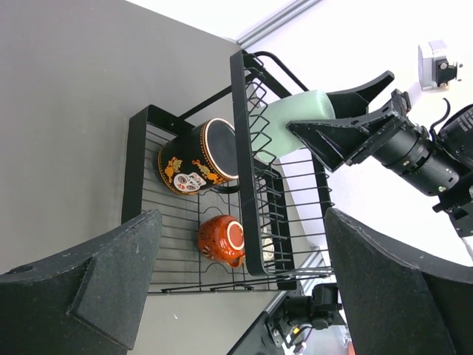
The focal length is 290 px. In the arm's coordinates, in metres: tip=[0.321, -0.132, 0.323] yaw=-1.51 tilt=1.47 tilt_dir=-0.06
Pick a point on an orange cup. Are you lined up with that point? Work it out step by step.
Orange cup: at (220, 234)
Spot straight below the gripper: (31, 284)
Offset right in the picture ~ 0.225 m
Offset up in the picture ~ 0.107 m
Picture right, in the arm's axes = (cos(yaw), sin(yaw)) = (cos(-1.51), sin(-1.51)) = (0.061, -0.998)
Picture up, in the arm's axes = (-sin(yaw), cos(yaw)) = (0.998, 0.061)
Move = offset right * picture right + offset up * picture up = 0.225 * (0.061, -0.998) + 0.107 * (0.998, 0.061) = (0.121, -0.218) m
Goal = tip + move = (0.321, -0.132) + (0.121, -0.218) = (0.442, -0.350) m
Distance to move = sqrt(0.121**2 + (-0.218)**2) = 0.249 m
Lined up (within 0.02 m)? 0.249 >= 0.02, so no
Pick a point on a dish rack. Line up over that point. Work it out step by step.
Dish rack: at (199, 274)
Spot straight below the gripper: (31, 284)
Offset right in the picture ~ 0.240 m
Offset up in the picture ~ 0.055 m
Picture right, in the arm's axes = (cos(yaw), sin(yaw)) = (cos(-1.51), sin(-1.51)) = (0.061, -0.998)
Picture up, in the arm's axes = (-sin(yaw), cos(yaw)) = (0.998, 0.061)
Move = offset right * picture right + offset up * picture up = 0.240 * (0.061, -0.998) + 0.055 * (0.998, 0.061) = (0.070, -0.236) m
Goal = tip + move = (0.321, -0.132) + (0.070, -0.236) = (0.391, -0.368) m
Distance to move = sqrt(0.070**2 + (-0.236)**2) = 0.246 m
Lined up before the move (within 0.02 m)? 0.246 >= 0.02, so no
